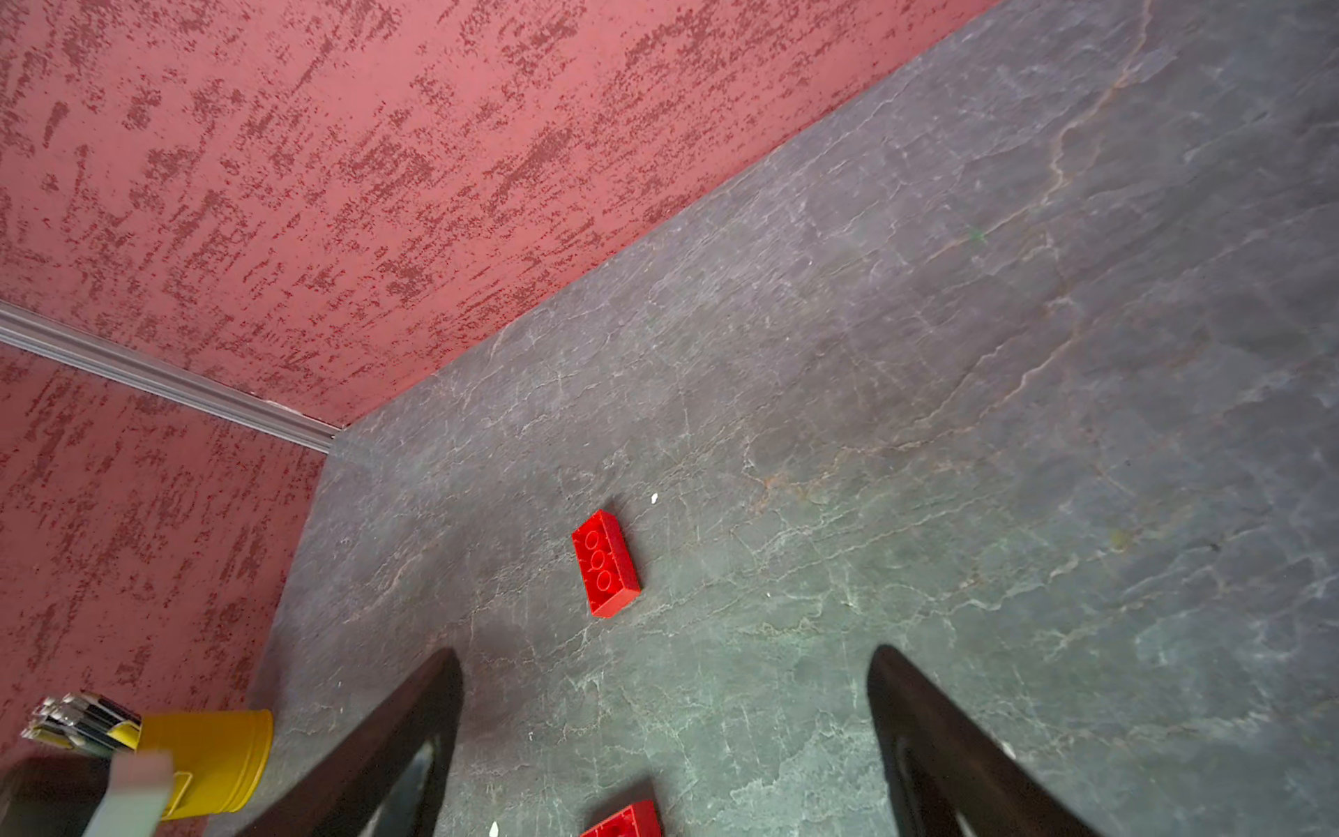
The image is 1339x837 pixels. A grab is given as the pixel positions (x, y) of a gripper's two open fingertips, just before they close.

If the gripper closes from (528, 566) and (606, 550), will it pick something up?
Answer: No

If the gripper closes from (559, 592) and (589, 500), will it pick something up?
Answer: No

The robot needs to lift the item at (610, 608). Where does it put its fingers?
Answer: [[570, 573], [660, 556]]

